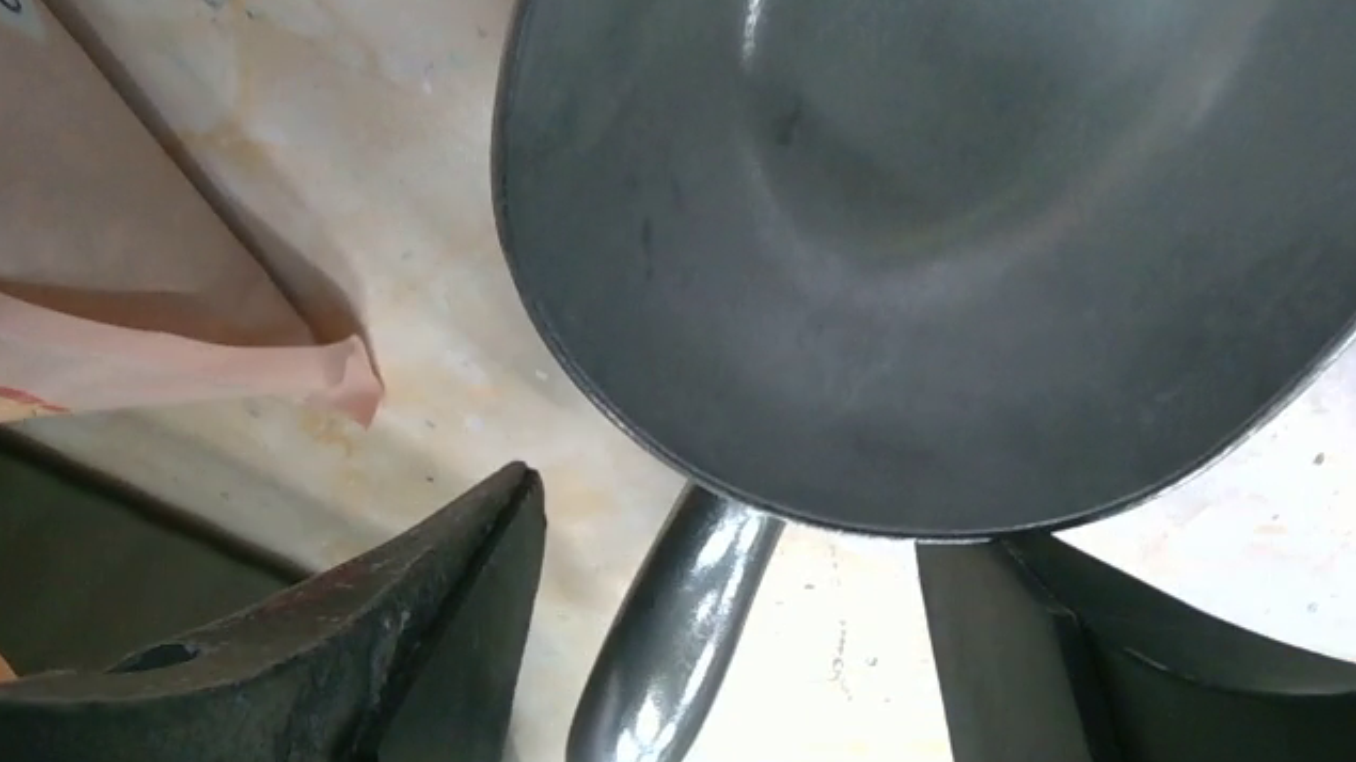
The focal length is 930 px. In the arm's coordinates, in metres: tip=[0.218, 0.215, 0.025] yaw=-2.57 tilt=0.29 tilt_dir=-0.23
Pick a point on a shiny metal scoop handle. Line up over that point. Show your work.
Shiny metal scoop handle: pixel (673, 637)
Where the gripper would land: (734, 483)
Offset right in the image ≈ -0.004 m
Offset up in the image ≈ -0.012 m
Image right, in the arm's axes = (cos(yaw), sin(yaw)) = (cos(-2.57), sin(-2.57)) = (-0.841, -0.541)
Image up, in the arm's axes = (-sin(yaw), cos(yaw)) = (0.541, -0.841)
Move = offset right * image right + offset up * image up = -0.004 * (-0.841, -0.541) + (-0.012) * (0.541, -0.841) = (-0.003, 0.012) m
Goal = tip + move = (0.218, 0.215) + (-0.003, 0.012) = (0.215, 0.227) m
Distance to move = sqrt((-0.003)^2 + 0.012^2) = 0.012 m
Lined up before the move (within 0.02 m)? 0.012 < 0.02, so yes
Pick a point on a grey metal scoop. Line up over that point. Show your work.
Grey metal scoop: pixel (1006, 124)
Where the gripper would land: (734, 483)
Offset right in the image ≈ 0.032 m
Offset up in the image ≈ 0.065 m
Image right, in the arm's axes = (cos(yaw), sin(yaw)) = (cos(-2.57), sin(-2.57)) = (-0.841, -0.541)
Image up, in the arm's axes = (-sin(yaw), cos(yaw)) = (0.541, -0.841)
Move = offset right * image right + offset up * image up = 0.032 * (-0.841, -0.541) + 0.065 * (0.541, -0.841) = (0.008, -0.072) m
Goal = tip + move = (0.218, 0.215) + (0.008, -0.072) = (0.226, 0.143) m
Distance to move = sqrt(0.008^2 + (-0.072)^2) = 0.072 m
Lined up before the move (within 0.02 m)? 0.072 >= 0.02, so no
